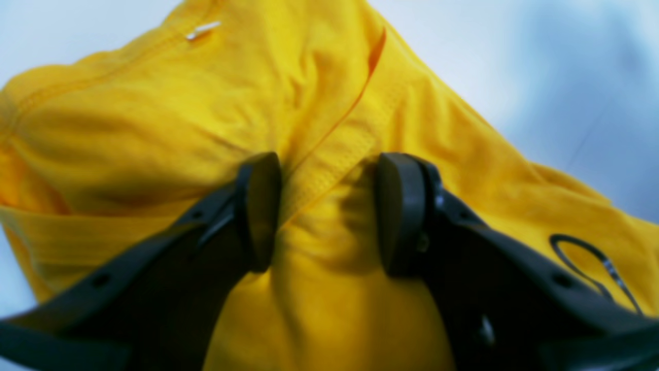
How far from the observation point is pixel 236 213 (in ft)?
0.270
